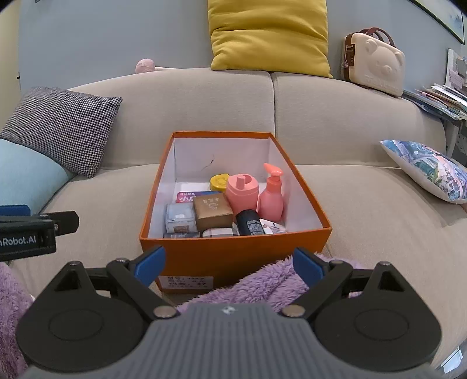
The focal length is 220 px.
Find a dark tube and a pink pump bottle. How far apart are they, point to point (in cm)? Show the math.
Dark tube: at (249, 223), depth: about 29.8 cm
Pink pump bottle: at (271, 195), depth: about 31.7 cm
Gap across the image: about 5.1 cm
Depth gap = 31.7 - 29.8 = 1.9 cm
Distance = sqrt(gap across the image^2 + depth gap^2) = sqrt(5.1^2 + 1.9^2) = 5.4 cm
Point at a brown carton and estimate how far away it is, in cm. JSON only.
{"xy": [212, 211], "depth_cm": 30.9}
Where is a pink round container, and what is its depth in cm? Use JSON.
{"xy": [242, 190], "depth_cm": 31.5}
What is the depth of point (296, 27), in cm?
49.8
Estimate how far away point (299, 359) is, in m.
0.037
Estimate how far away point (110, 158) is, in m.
0.534
